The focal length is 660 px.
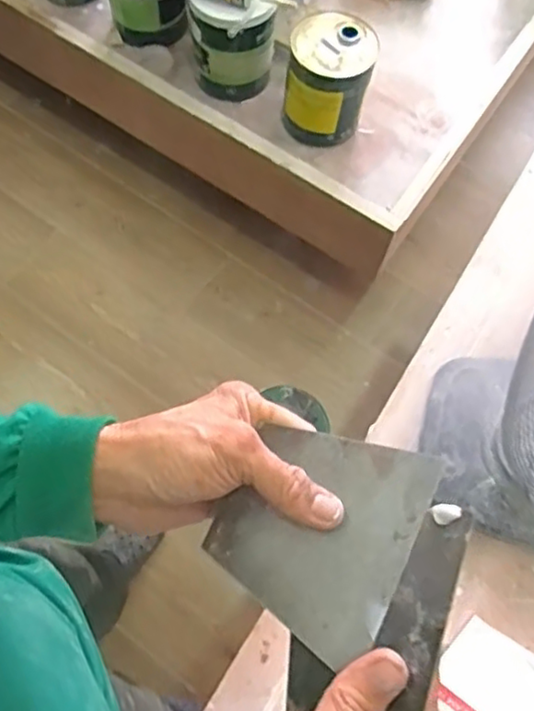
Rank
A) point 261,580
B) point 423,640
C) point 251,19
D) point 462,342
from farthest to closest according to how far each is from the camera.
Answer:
1. point 251,19
2. point 462,342
3. point 261,580
4. point 423,640

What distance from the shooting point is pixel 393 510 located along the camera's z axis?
13.00 inches

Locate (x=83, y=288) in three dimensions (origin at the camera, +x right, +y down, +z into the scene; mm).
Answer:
(-427, -156, 1516)

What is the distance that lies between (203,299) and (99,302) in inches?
9.45

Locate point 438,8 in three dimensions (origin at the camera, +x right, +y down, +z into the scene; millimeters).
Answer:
(392, -792, 1470)

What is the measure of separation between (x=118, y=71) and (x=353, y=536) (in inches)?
51.88

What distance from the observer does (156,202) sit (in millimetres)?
1717

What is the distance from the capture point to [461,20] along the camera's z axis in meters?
1.461

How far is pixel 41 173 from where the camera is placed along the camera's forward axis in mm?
1810

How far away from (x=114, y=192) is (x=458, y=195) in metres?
0.922

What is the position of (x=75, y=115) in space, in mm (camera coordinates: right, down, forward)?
(-561, -702, 1877)

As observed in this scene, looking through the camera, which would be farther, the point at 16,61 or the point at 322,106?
the point at 16,61

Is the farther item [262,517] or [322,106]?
[322,106]

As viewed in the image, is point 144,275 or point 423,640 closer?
point 423,640

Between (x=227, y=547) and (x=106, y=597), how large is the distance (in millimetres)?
1092

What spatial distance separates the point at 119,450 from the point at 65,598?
26.3 cm

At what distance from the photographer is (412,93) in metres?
1.451

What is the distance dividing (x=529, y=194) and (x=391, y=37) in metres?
0.643

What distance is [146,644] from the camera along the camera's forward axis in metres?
1.417

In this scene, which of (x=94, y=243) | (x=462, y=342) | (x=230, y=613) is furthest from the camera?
(x=94, y=243)

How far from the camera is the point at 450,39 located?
1446 millimetres

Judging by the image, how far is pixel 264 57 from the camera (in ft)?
4.328

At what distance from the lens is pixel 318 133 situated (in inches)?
51.34
